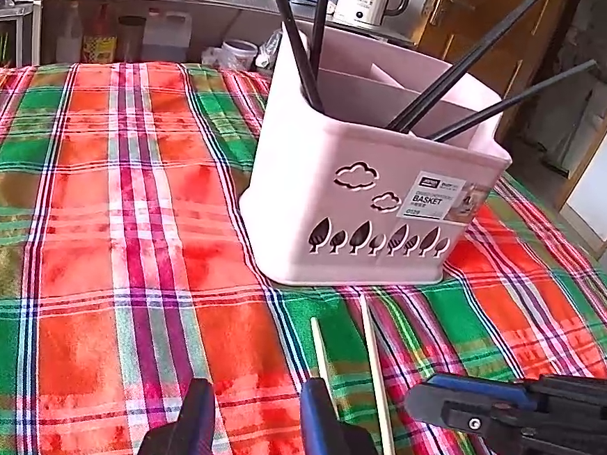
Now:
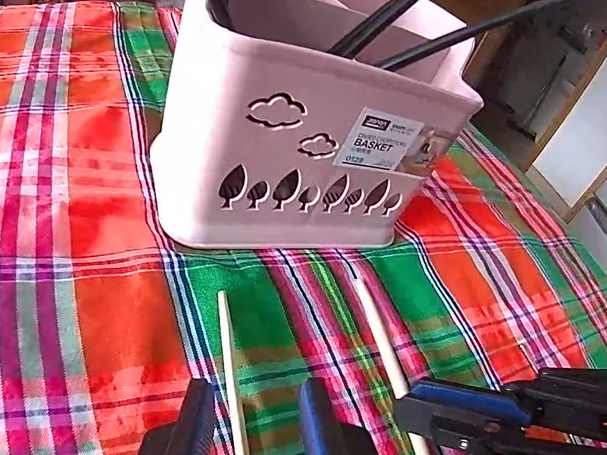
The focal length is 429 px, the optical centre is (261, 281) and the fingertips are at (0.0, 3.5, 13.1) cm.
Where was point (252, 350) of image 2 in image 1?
[339, 364]
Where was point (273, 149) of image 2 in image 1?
[352, 206]
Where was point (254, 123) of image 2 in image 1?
[339, 185]
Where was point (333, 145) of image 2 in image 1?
[397, 201]
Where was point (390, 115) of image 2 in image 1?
[440, 175]
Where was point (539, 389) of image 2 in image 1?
[548, 388]
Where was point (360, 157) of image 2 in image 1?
[417, 210]
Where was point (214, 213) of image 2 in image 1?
[304, 256]
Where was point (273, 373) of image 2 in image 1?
[354, 381]
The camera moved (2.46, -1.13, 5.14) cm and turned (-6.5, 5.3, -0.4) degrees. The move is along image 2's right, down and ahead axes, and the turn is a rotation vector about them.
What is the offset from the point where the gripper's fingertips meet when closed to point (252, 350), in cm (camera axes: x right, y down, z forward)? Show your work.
In image 1: (339, 364)
Lens distortion: small
Without the rotation = (339, 364) rotated by (6.5, -5.3, 0.4) degrees = (297, 314)
Parallax in x = 297 − 252 = 45 px
Pixels from centre = 297 − 261 = 36 px
Depth = (focal length × move right − pixels from centre × move ahead) ÷ parallax = (429 × 2.46 − 36 × 5.14) ÷ 45 = (1055.34 − 185.04) ÷ 45 = 870.3 ÷ 45 = 19.3 cm
Right of the camera = (x − centre x) × depth ÷ focal length = (252 − 261) × 19.3 ÷ 429 = -0.4 cm
Down from the camera = (y − centre y) × depth ÷ focal length = (350 − 281) × 19.3 ÷ 429 = 3.1 cm
From the fingertips = (right, down, depth) − fingertips = (-0.4, 3.1, 19.3) − (0.0, 3.5, 13.1) = (-0.4, -0.4, 6.2) cm
Between the fingers? no
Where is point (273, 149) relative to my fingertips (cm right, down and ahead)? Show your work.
In image 1: (352, 206)
Lens distortion: small
Without the rotation = (352, 206) rotated by (6.5, -5.3, 0.4) degrees = (314, 157)
Parallax in x = 314 − 273 = 41 px
Pixels from centre = 314 − 261 = 53 px
Depth = (focal length × move right − pixels from centre × move ahead) ÷ parallax = (429 × 2.46 − 53 × 5.14) ÷ 41 = (1055.34 − 272.42) ÷ 41 = 782.92 ÷ 41 = 19.1 cm
Right of the camera ≈ 0.6 cm
Down from the camera ≈ -6.1 cm
From the fingertips = (right, down, depth) − fingertips = (0.6, -6.1, 19.1) − (0.0, 3.5, 13.1) = (0.6, -9.6, 6.0) cm
Between the fingers? no
